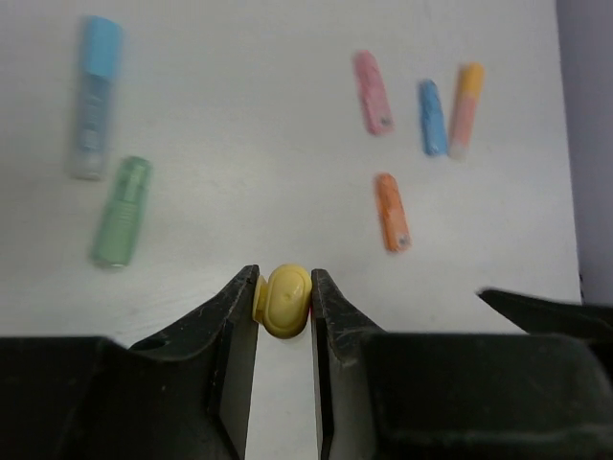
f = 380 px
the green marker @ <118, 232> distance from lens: 0.279 m
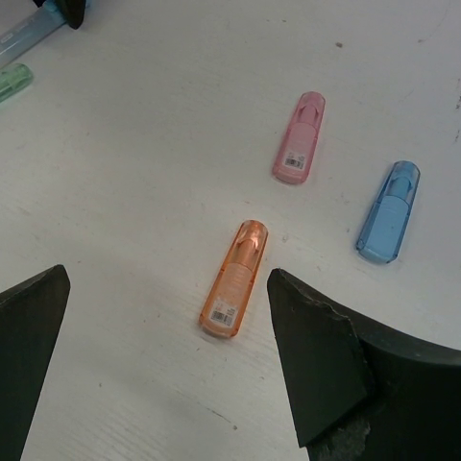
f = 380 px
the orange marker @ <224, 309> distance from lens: 0.246 m
